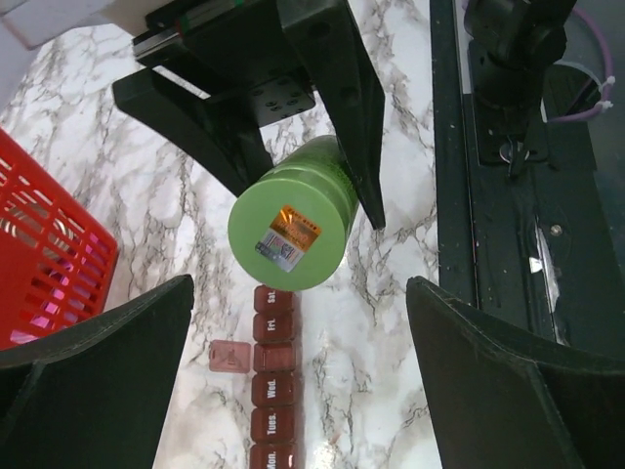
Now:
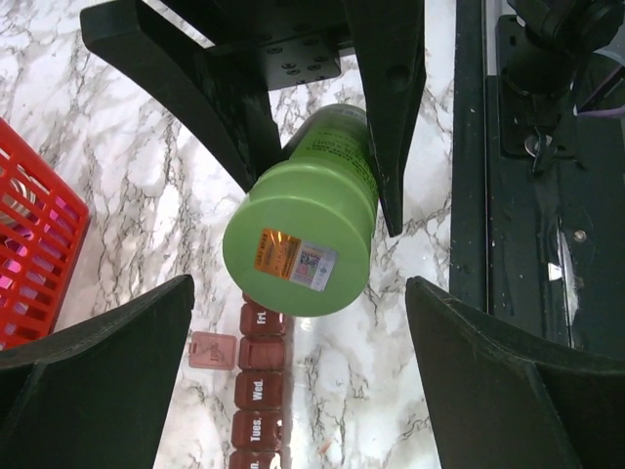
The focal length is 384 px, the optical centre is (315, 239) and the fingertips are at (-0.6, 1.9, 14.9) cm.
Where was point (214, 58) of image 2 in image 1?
[211, 105]
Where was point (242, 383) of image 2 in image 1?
[257, 384]
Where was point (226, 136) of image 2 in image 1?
[226, 163]
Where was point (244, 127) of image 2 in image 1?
[241, 156]
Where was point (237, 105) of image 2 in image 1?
[233, 139]
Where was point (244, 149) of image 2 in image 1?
[243, 173]
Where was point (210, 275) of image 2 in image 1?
[225, 292]
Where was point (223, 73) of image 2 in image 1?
[219, 116]
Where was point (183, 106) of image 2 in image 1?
[191, 144]
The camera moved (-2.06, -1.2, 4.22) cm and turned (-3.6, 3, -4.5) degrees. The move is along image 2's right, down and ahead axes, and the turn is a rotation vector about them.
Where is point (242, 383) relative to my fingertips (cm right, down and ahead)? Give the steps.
In image 1: (257, 384)
Lens distortion: small
Without the rotation = (257, 384) rotated by (3.6, -3, 4.5) degrees = (228, 353)
Shift in y = 353 - 383 = -30 px
Pixels from centre = 353 - 239 = 114 px
Depth = (focal length × move down - pixels from centre × move ahead) / shift = (384 × (-1.2) - 114 × 4.22) / (-30) = (-460.8 - 481.08) / (-30) = -941.88 / (-30) = 31.4 cm
Right of the camera = (x - centre x) × depth / focal length = (242 - 315) × 31.4 / 384 = -6.0 cm
Down from the camera = (y - centre y) × depth / focal length = (383 - 239) × 31.4 / 384 = 11.8 cm
From the fingertips = (right, down, depth) - fingertips = (-6.0, 11.8, 31.4) - (-0.6, 1.9, 14.9) = (-5.4, 9.9, 16.5) cm
Would closing now pinch that exact spot? no
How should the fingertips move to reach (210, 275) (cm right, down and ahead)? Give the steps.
In image 1: (225, 292)
Lens distortion: small
Without the rotation = (225, 292) rotated by (3.6, -3, 4.5) degrees = (201, 260)
Shift in y = 260 - 275 = -15 px
Pixels from centre = 260 - 239 = 21 px
Depth = (focal length × move down - pixels from centre × move ahead) / shift = (384 × (-1.2) - 21 × 4.22) / (-15) = (-460.8 - 88.62) / (-15) = -549.42 / (-15) = 36.6 cm
Right of the camera = (x - centre x) × depth / focal length = (210 - 315) × 36.6 / 384 = -10.0 cm
Down from the camera = (y - centre y) × depth / focal length = (275 - 239) × 36.6 / 384 = 3.4 cm
From the fingertips = (right, down, depth) - fingertips = (-10.0, 3.4, 36.6) - (-0.6, 1.9, 14.9) = (-9.4, 1.5, 21.7) cm
Would closing now pinch that exact spot? no
